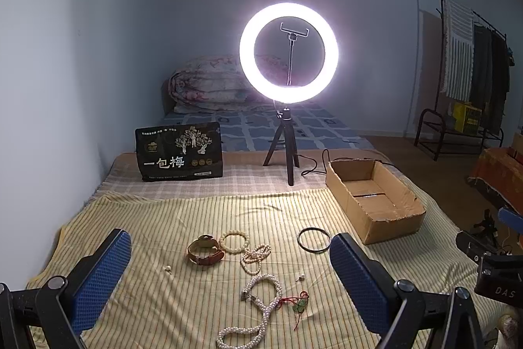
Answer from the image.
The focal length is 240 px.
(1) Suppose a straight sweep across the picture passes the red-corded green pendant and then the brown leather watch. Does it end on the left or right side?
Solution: Left.
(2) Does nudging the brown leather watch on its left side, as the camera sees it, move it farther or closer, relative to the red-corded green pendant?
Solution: Closer.
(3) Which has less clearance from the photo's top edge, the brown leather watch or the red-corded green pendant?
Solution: The brown leather watch.
